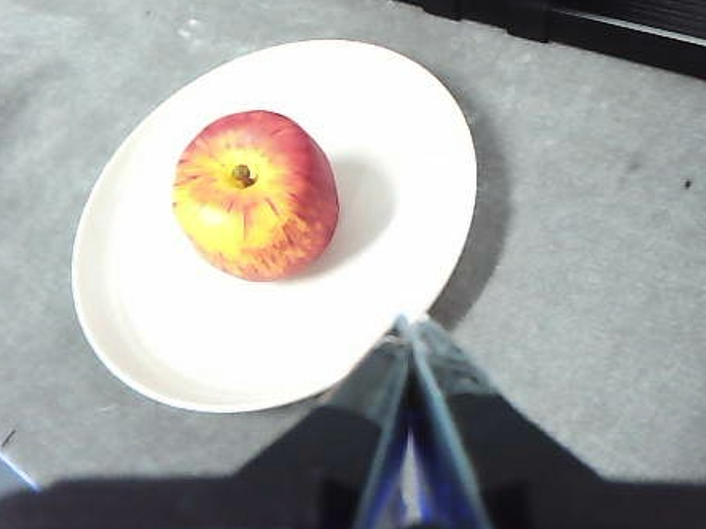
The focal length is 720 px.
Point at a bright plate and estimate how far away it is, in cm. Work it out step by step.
Location: (196, 336)
Edges: (101, 359), (444, 89)
Span in the image = √((444 - 101)² + (359 - 89)²) = 437 px
Physical span ≈ 19.6 cm
Depth = focal length × physical span / span in the image = 720 × 19.6 / 437 = 32.3 cm
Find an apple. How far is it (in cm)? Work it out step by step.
Location: (257, 206)
Edges: (196, 136), (316, 255)
Span in the image = √((316 - 196)² + (255 - 136)²) = 169 px
Physical span ≈ 7.2 cm
Depth = focal length × physical span / span in the image = 720 × 7.2 / 169 = 30.7 cm
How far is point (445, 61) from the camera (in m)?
0.393
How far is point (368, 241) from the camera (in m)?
0.338
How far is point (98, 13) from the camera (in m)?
0.495
